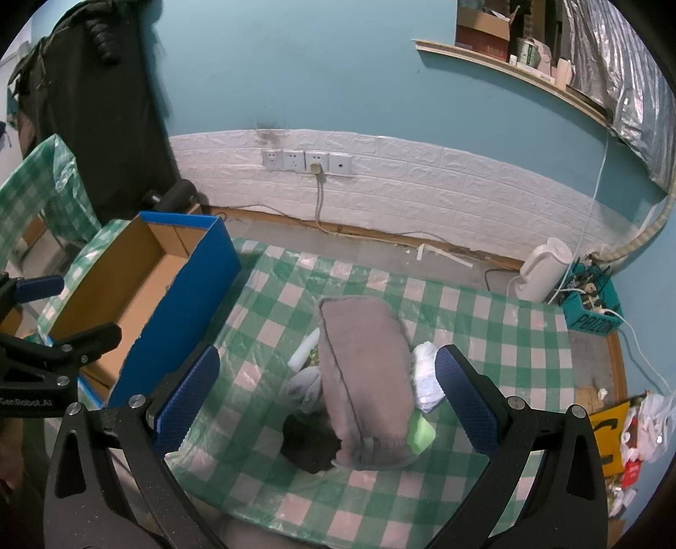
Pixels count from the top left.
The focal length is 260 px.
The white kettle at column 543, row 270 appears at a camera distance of 65 centimetres.
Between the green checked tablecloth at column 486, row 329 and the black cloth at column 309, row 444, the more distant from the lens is the green checked tablecloth.
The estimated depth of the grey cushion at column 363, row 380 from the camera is 25 centimetres.
